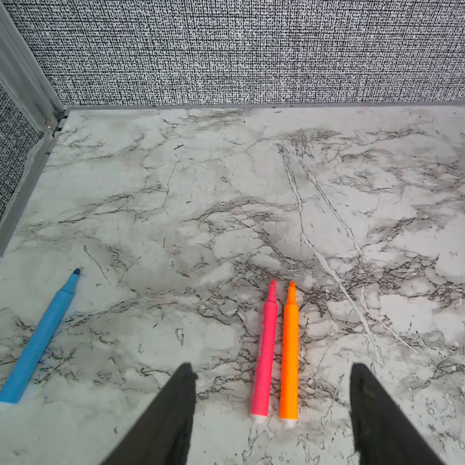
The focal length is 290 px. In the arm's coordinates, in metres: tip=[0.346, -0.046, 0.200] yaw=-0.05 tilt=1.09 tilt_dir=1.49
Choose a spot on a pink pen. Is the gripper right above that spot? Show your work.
Pink pen: at (260, 398)
Where the gripper would land: (259, 411)
Error right in the image ≈ 0.002 m
Error up in the image ≈ 0.009 m
Image right, in the arm's axes = (cos(yaw), sin(yaw)) = (cos(-0.05), sin(-0.05)) = (0.999, -0.050)
Image up, in the arm's axes = (-sin(yaw), cos(yaw)) = (0.050, 0.999)
Move = error right × image right + error up × image up = 0.002 × (0.999, -0.050) + 0.009 × (0.050, 0.999) = (0.002, 0.009) m
New position = tip + move = (0.346, -0.046) + (0.002, 0.009) = (0.348, -0.037) m
Length of the move = √(0.002² + 0.009²) = 0.009 m
Lined up (within 0.02 m)? 0.009 < 0.02, so yes
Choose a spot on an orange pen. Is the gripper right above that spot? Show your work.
Orange pen: at (289, 398)
Where the gripper would land: (259, 411)
Error right in the image ≈ 0.027 m
Error up in the image ≈ 0.008 m
Image right, in the arm's axes = (cos(yaw), sin(yaw)) = (cos(-0.05), sin(-0.05)) = (0.999, -0.050)
Image up, in the arm's axes = (-sin(yaw), cos(yaw)) = (0.050, 0.999)
Move = error right × image right + error up × image up = 0.027 × (0.999, -0.050) + 0.008 × (0.050, 0.999) = (0.027, 0.007) m
New position = tip + move = (0.346, -0.046) + (0.027, 0.007) = (0.373, -0.039) m
Length of the move = √(0.027² + 0.007²) = 0.028 m
Lined up (within 0.02 m)? 0.028 ≥ 0.02, so no
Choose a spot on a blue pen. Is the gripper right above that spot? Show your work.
Blue pen: at (14, 387)
Where the gripper would land: (259, 411)
Error right in the image ≈ -0.212 m
Error up in the image ≈ 0.016 m
Image right, in the arm's axes = (cos(yaw), sin(yaw)) = (cos(-0.05), sin(-0.05)) = (0.999, -0.050)
Image up, in the arm's axes = (-sin(yaw), cos(yaw)) = (0.050, 0.999)
Move = error right × image right + error up × image up = -0.212 × (0.999, -0.050) + 0.016 × (0.050, 0.999) = (-0.211, 0.027) m
New position = tip + move = (0.346, -0.046) + (-0.211, 0.027) = (0.135, -0.019) m
Length of the move = √((-0.211)² + 0.027²) = 0.213 m
Lined up (within 0.02 m)? 0.213 ≥ 0.02, so no
